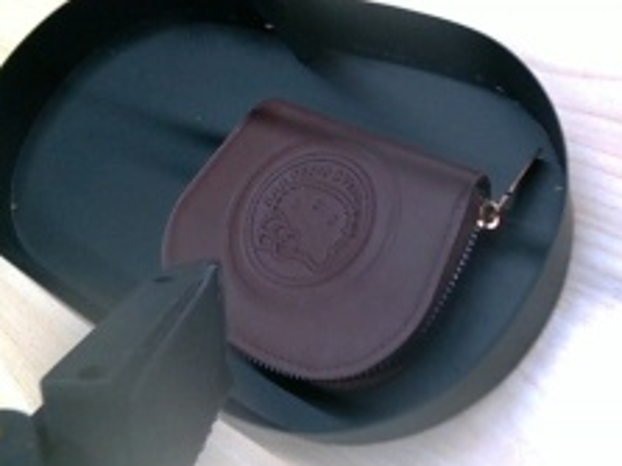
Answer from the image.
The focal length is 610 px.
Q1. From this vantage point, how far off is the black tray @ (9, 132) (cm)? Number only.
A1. 33.8

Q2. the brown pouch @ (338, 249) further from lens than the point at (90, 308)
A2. no

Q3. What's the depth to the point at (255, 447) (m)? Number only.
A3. 0.208

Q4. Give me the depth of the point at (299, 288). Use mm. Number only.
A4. 195

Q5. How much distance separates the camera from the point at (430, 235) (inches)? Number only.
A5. 7.2

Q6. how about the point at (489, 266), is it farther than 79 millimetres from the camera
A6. yes

